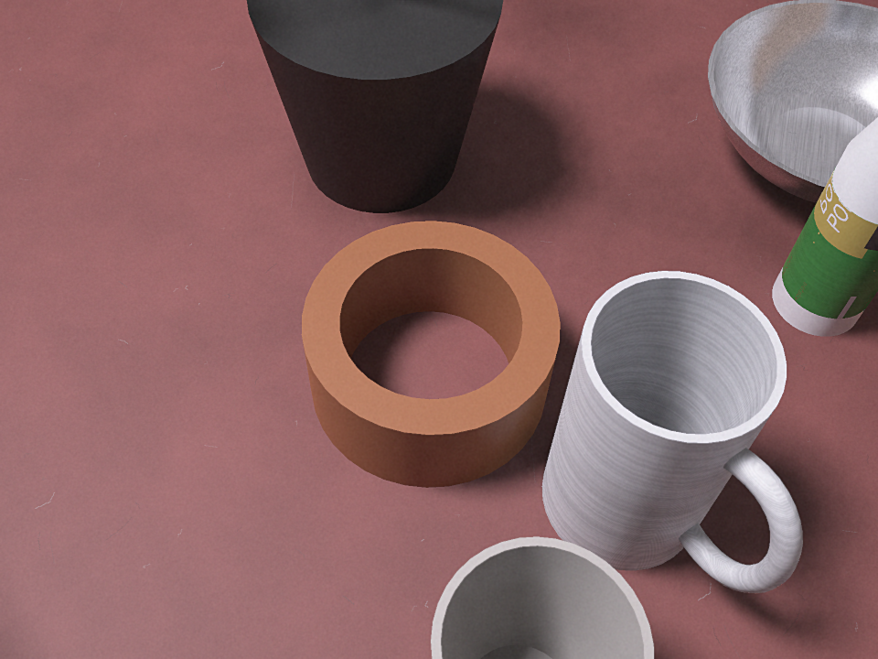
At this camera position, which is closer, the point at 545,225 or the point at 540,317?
the point at 540,317

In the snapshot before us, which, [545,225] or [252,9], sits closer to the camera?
[252,9]

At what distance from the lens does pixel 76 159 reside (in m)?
0.502

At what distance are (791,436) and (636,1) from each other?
0.306m

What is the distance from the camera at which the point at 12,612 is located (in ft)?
1.205

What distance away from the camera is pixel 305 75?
401 mm

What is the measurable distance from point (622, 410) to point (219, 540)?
0.183 meters

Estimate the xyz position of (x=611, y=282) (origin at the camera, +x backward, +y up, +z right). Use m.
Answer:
(-0.465, 0.023, 0.085)

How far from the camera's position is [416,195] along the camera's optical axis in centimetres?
47.9

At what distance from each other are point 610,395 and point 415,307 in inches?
6.56

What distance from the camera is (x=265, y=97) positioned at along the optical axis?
532 mm

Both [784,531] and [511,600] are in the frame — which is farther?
[511,600]

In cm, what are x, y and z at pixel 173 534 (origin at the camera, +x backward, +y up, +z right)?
(-38.7, -8.4, -10.9)

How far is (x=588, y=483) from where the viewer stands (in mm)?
340

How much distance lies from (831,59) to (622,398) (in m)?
0.273

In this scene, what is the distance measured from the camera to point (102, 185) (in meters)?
0.492

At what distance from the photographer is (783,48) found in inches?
20.94
